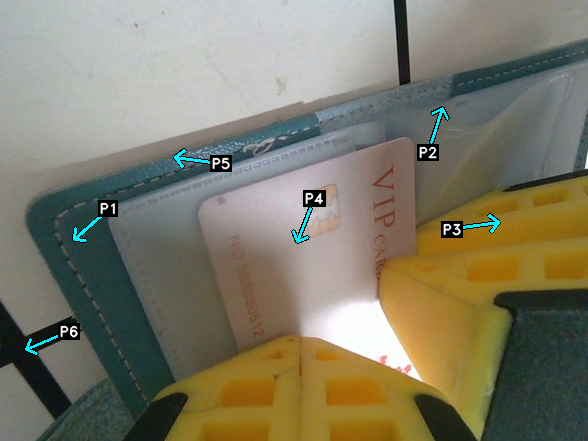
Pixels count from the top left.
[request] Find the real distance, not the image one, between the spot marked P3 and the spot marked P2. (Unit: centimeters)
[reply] ~3.3cm
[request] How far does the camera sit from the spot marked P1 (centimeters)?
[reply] ~6.3cm
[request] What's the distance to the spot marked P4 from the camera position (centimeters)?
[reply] ~8.2cm
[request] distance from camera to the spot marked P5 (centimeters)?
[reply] ~6.9cm
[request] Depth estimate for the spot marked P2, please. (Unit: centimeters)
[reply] ~9.5cm
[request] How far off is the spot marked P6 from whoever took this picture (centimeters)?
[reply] ~6.7cm
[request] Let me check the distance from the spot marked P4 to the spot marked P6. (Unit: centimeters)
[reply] ~5.6cm
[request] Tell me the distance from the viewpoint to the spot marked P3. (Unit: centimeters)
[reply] ~8.9cm
